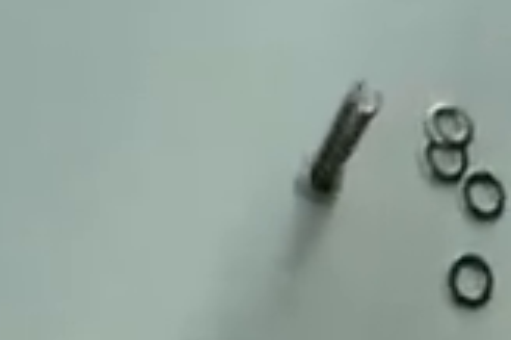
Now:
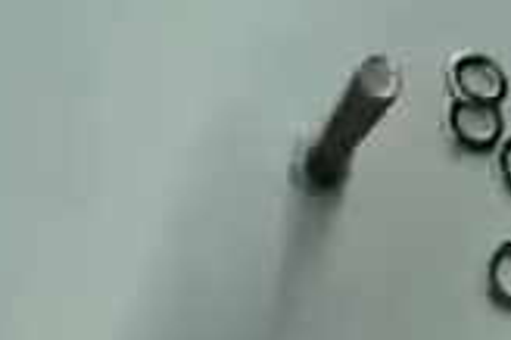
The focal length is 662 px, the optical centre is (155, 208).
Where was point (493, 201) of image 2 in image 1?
[457, 221]
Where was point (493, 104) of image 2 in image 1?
[461, 146]
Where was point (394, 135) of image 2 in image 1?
[375, 164]
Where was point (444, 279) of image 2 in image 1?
[411, 282]
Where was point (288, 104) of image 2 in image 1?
[294, 131]
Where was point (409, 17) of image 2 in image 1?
[399, 71]
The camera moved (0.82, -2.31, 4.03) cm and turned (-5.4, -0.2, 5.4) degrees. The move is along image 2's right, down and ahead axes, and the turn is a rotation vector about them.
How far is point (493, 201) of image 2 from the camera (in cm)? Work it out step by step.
Match in image 1: (457, 221)
Lens distortion: too large to triangulate
Depth by eye: about 17.1 cm
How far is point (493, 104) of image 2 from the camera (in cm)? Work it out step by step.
Match in image 1: (461, 146)
Lens distortion: too large to triangulate
Depth by eye: about 17.7 cm
